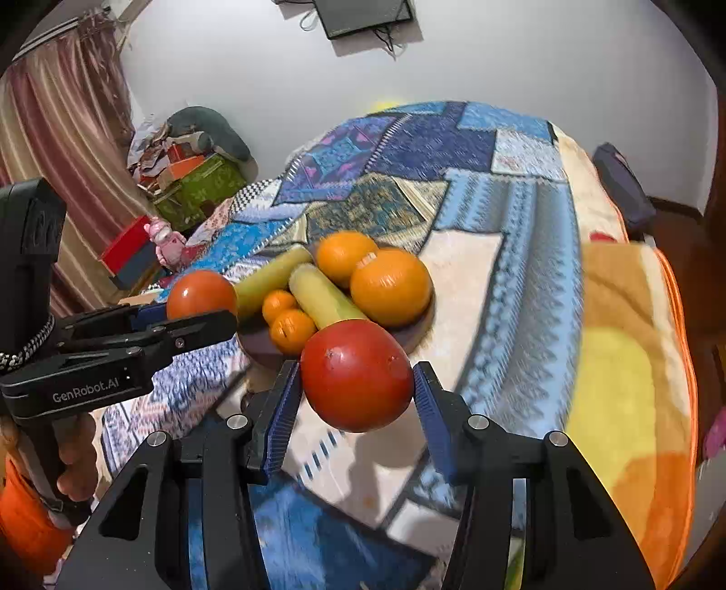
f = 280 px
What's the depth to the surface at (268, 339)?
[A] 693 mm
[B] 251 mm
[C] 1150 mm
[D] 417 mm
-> [B] 251 mm
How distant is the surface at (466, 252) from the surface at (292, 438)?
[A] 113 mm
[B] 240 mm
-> [B] 240 mm
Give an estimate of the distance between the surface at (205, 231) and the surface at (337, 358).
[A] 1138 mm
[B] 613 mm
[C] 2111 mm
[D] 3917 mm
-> [A] 1138 mm
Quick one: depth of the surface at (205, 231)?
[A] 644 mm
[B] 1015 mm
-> [B] 1015 mm
